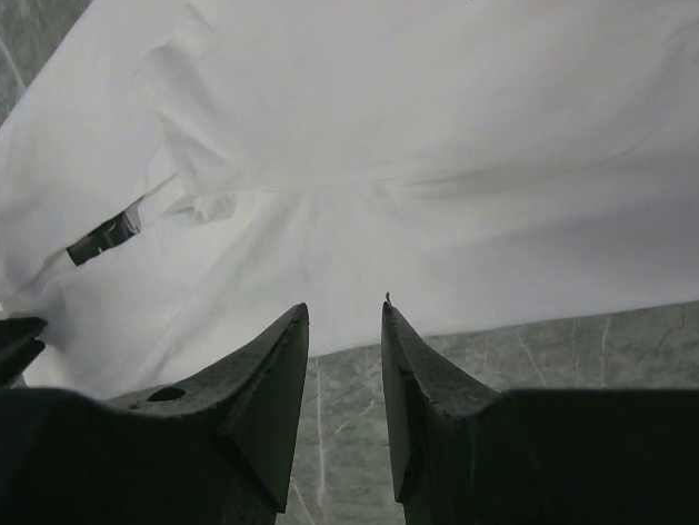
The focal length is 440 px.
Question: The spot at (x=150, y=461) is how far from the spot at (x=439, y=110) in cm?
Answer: 16.8

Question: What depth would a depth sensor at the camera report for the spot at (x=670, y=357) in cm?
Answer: 16.9

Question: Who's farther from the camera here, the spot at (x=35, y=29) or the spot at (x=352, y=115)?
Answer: spot at (x=35, y=29)

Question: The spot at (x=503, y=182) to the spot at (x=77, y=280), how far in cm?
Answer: 35.4

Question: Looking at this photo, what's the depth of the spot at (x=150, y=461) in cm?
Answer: 4.9

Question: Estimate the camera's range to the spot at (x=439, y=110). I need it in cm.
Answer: 18.1

